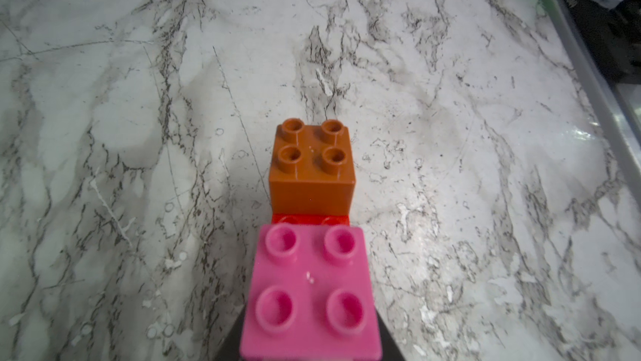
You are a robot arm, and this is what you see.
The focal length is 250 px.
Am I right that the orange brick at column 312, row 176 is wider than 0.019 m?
yes
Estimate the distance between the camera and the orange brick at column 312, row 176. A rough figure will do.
roughly 0.09 m
